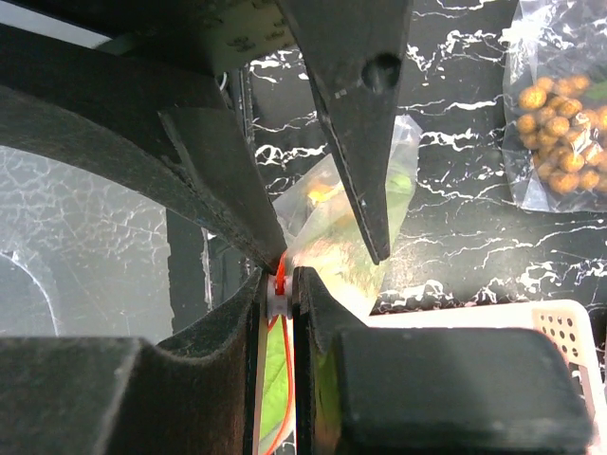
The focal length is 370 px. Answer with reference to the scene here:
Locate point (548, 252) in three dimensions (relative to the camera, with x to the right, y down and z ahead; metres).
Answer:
(0.293, 0.026, 0.444)

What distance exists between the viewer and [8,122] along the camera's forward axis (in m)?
0.067

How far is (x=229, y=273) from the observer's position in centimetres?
48.6

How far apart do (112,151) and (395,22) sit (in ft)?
0.206

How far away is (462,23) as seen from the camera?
19.05 inches

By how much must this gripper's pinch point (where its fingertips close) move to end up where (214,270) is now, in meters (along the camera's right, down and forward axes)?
(-0.109, 0.035, 0.338)

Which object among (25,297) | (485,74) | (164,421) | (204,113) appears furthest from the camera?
(25,297)

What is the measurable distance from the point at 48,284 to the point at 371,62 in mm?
587

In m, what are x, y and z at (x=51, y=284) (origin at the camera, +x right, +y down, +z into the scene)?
(-0.352, 0.075, 0.515)

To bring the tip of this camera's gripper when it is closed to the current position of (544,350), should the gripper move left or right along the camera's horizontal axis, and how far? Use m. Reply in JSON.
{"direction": "right", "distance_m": 0.030}

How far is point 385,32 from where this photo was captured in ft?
0.213

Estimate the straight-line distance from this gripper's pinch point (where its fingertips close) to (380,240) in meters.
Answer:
0.042

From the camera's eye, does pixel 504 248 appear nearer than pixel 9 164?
Yes

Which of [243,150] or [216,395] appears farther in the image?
[243,150]

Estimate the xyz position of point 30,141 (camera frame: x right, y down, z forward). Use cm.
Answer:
(-5.5, -1.8, 7.4)

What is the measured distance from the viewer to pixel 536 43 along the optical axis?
1.450 feet

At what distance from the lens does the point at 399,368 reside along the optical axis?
0.104 ft

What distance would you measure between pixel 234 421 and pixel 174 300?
45.1 cm

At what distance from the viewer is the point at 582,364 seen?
35.8cm

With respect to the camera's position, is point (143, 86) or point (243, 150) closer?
point (143, 86)

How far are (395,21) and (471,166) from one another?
447mm

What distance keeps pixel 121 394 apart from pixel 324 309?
0.065 m

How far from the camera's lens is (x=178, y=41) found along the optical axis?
0.305 ft

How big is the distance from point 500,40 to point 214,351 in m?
0.560

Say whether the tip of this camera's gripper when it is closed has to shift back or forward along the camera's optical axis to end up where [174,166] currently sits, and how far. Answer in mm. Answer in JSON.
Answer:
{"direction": "back", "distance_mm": 58}

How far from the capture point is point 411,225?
46.5cm

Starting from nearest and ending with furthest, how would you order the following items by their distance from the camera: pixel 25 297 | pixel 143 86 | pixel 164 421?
pixel 164 421 → pixel 143 86 → pixel 25 297
